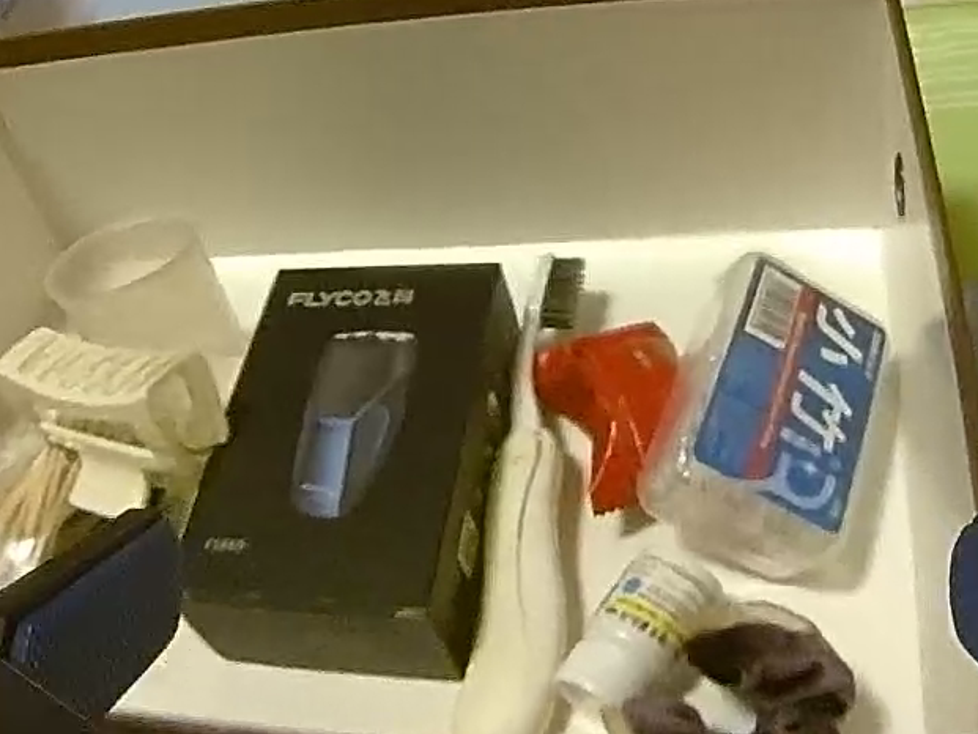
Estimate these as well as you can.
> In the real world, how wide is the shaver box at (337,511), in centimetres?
7.7 cm
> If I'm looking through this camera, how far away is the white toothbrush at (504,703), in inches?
11.9 in
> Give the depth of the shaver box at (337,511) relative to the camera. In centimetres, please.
31.1 cm
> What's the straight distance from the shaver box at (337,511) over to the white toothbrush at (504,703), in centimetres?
6.9 cm
